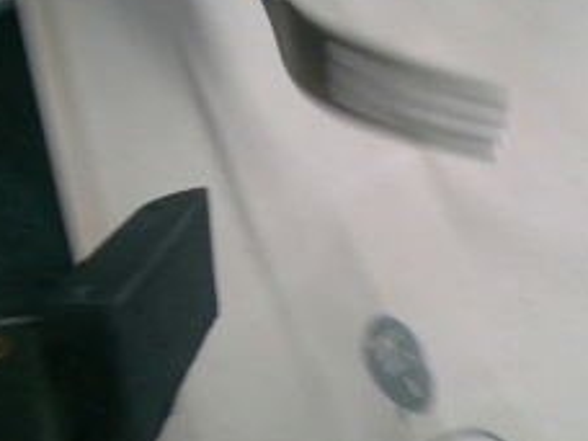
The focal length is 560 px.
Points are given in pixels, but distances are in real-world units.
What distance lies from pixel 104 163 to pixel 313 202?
0.082 meters

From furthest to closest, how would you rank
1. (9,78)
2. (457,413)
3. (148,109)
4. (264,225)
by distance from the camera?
(9,78)
(148,109)
(264,225)
(457,413)

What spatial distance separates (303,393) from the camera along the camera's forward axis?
0.183 metres

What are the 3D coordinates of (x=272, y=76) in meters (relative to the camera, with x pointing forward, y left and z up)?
(0.234, 0.008, 0.060)

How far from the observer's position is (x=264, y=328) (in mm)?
192

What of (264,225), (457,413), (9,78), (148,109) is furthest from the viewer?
(9,78)

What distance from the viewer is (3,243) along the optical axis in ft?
0.699

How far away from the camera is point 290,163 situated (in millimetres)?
216

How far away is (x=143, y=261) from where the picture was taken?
78 mm

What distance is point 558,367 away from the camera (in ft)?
0.580

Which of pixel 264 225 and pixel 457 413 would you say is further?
pixel 264 225

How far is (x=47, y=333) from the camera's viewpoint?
71mm

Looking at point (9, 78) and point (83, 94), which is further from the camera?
point (9, 78)

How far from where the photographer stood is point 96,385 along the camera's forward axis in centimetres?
7.2

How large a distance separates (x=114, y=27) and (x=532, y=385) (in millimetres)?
220

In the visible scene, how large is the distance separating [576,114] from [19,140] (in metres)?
0.243

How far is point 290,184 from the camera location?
0.698 feet

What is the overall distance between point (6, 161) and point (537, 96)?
0.740ft

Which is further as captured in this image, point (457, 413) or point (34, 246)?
point (34, 246)

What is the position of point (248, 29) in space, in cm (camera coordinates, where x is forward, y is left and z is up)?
(24.4, 1.9, 8.3)

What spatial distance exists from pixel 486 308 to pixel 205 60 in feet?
0.497

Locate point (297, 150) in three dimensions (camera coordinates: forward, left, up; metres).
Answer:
(0.218, -0.002, 0.027)

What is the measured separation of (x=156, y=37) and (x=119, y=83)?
0.027m
